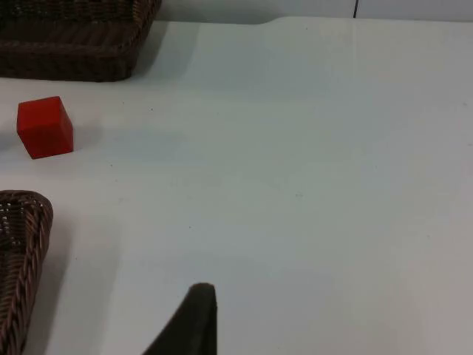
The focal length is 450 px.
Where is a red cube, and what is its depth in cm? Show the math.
Location: (45, 129)
Endpoints: (39, 100), (49, 155)
Size in pixels = sqrt((49 - 39)**2 + (155 - 100)**2) = 56 px
Physical size ~ 6.5 cm
Depth = focal length * physical size / size in pixels = 450 * 6.5 / 56 = 52.2 cm
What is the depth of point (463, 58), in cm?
64.6
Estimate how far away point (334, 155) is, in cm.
53.2
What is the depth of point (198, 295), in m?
0.11
